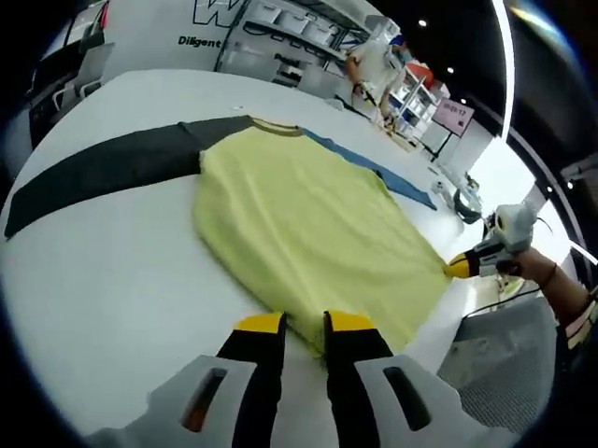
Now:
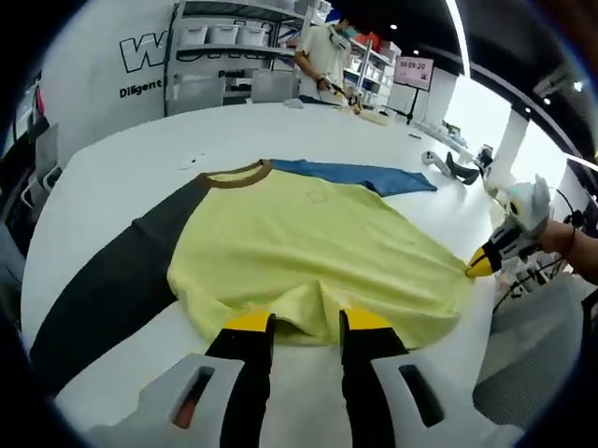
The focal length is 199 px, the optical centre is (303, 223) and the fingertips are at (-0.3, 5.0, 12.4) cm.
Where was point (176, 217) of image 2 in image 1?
[218, 131]
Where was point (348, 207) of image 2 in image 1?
[357, 181]
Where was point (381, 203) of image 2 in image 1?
[384, 191]
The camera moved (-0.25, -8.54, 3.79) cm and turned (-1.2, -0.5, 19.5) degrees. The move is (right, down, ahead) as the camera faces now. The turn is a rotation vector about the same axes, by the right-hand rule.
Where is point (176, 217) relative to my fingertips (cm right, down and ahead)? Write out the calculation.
Match in image 1: (218, 131)
Lens distortion: too large to triangulate
Depth ≈ 22.1 cm
Right of the camera ≈ -16.7 cm
Down from the camera ≈ -0.8 cm
From the fingertips = (right, down, depth) − fingertips = (-16.7, -0.8, 22.1) − (-0.3, 5.0, 12.4) = (-16.4, -5.8, 9.7) cm
If I closed now, would that point be between the fingertips? no
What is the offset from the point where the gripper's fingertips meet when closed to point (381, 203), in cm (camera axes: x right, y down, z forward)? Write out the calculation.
Match in image 1: (384, 191)
Lens distortion: too large to triangulate
Depth ≈ 31.3 cm
Right of the camera ≈ 13.0 cm
Down from the camera ≈ -3.2 cm
From the fingertips = (right, down, depth) − fingertips = (13.0, -3.2, 31.3) − (-0.3, 5.0, 12.4) = (13.3, -8.2, 18.9) cm
If I closed now, would that point be between the fingertips? no
